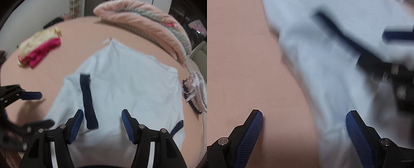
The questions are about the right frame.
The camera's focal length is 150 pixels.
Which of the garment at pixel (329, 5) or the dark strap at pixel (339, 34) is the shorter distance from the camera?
dark strap
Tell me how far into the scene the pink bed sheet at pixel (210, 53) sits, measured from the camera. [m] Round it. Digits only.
0.14
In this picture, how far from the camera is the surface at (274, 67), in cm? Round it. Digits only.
15
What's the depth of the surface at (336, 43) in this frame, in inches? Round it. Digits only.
6
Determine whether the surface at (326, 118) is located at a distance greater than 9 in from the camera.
no
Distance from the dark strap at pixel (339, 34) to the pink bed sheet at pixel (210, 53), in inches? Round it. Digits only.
6
